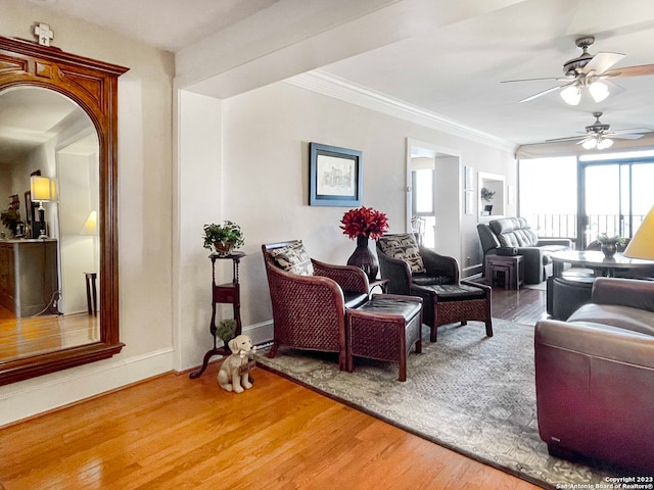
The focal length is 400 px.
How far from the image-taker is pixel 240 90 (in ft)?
9.56

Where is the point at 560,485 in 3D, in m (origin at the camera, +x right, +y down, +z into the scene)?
(0.97, 1.00, 1.67)

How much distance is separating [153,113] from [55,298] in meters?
1.39

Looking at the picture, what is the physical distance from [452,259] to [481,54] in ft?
6.17

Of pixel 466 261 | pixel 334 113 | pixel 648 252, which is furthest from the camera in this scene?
pixel 466 261

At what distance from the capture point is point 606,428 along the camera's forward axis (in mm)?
1641

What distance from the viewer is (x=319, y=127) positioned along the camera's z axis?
399 centimetres

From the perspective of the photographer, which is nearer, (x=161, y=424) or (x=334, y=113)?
(x=161, y=424)

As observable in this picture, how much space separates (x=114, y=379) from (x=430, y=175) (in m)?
7.51

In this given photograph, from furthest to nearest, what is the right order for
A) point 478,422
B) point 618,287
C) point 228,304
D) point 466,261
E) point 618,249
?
point 466,261, point 618,249, point 228,304, point 618,287, point 478,422

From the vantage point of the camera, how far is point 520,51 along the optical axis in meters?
3.25

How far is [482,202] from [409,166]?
10.5 feet

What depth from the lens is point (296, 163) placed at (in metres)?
3.79

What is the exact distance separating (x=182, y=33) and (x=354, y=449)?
2708 mm

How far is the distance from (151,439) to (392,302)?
190 centimetres

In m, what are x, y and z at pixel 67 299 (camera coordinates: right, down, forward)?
(-1.64, 0.35, 2.54)

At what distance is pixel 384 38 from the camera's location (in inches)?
80.6

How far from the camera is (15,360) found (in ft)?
7.42

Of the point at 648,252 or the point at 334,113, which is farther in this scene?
the point at 334,113

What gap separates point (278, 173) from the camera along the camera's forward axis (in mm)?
3633

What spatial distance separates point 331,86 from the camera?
4016 mm

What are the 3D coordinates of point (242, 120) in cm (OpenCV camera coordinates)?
(-70, -104, 334)

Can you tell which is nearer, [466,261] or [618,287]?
[618,287]
